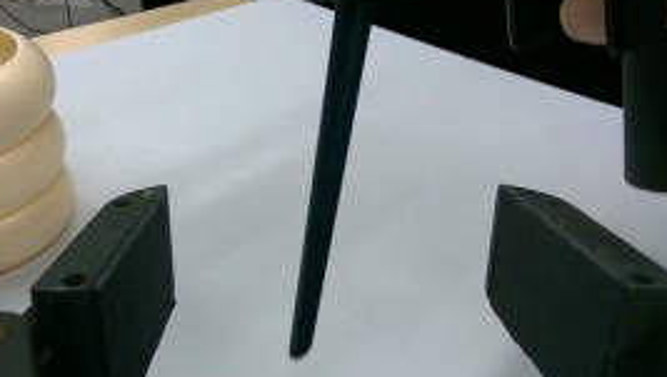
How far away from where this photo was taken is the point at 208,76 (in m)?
0.464

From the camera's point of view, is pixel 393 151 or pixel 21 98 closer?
pixel 21 98

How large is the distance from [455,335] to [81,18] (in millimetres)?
1833

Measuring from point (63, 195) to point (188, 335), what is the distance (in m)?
0.101

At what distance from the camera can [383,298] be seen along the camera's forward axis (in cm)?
27.9

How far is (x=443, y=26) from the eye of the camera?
91.7cm

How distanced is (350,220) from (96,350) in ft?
0.858

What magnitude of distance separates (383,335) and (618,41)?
172mm

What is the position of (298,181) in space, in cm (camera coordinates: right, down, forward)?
(-2.4, -0.5, 35.4)

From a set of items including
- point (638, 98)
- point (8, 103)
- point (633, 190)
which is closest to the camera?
point (638, 98)

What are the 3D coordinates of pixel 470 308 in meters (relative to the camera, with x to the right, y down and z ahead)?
(0.069, 0.061, 0.283)

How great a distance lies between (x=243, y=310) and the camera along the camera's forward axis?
258 mm

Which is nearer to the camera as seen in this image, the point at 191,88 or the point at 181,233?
the point at 181,233

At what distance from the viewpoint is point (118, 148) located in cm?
35.6

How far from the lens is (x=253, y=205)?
0.326m

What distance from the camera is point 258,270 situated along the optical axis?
0.927 feet

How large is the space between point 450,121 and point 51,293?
411 millimetres

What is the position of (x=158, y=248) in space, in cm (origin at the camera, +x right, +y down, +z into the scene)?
(-3.1, 1.0, 9.3)

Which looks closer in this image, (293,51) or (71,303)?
(71,303)

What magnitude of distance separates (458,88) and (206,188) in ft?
0.899

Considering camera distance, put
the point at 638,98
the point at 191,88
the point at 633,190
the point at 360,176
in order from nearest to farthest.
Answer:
the point at 638,98 < the point at 360,176 < the point at 633,190 < the point at 191,88

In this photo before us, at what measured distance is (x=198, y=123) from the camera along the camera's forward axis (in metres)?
0.396

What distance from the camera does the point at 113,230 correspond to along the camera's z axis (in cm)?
8.2
